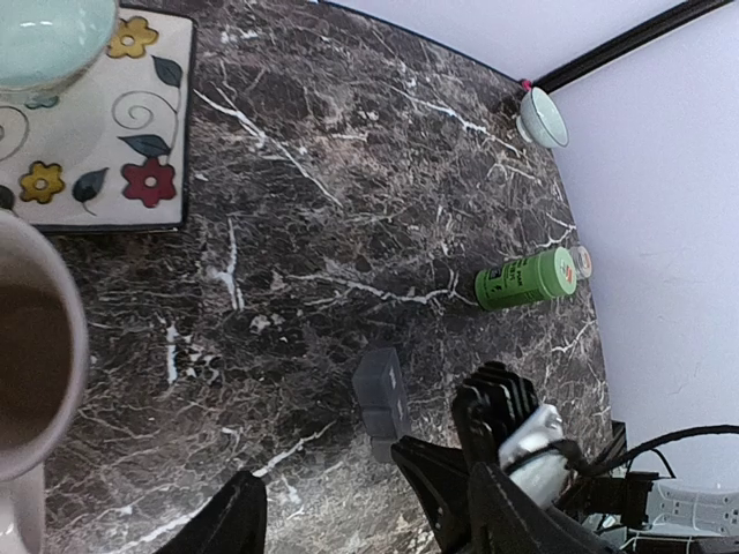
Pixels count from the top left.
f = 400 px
Which horizontal direction in the camera image points from the green bottle @ (545, 276) toward the white mug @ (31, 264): left or right? Answer: left
After turning this image 90 degrees to the left, is the green bottle @ (545, 276) in the bottom or top half? Answer: top
Someone directly behind the camera, looking where it looks, wants to face the pale teal bowl @ (52, 39). Should they turn right or left? Answer: left
Relative to the white mug, is steering to the right a move away from or toward it? Answer: away from
Raising the minimum range of a depth filter until one of the green bottle @ (545, 276) or the white mug is dropped, which goes first? Answer: the white mug
